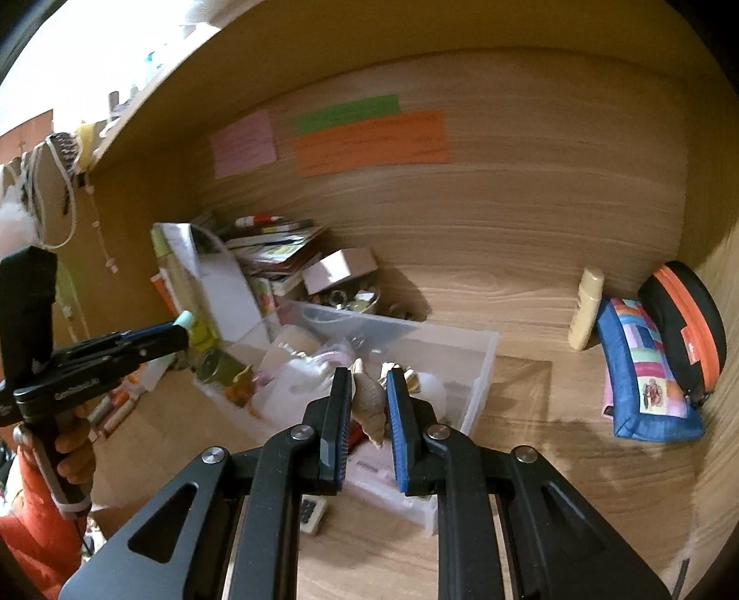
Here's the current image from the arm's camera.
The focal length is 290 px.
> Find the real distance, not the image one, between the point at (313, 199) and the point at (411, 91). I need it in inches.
8.0 inches
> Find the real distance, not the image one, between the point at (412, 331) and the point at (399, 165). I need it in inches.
7.7 inches
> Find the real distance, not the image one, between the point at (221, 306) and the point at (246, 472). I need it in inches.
15.2 inches
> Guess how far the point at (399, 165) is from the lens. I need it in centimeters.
31.4 centimeters
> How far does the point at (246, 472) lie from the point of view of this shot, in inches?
2.4 inches
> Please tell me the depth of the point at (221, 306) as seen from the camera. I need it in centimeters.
39.5 centimeters
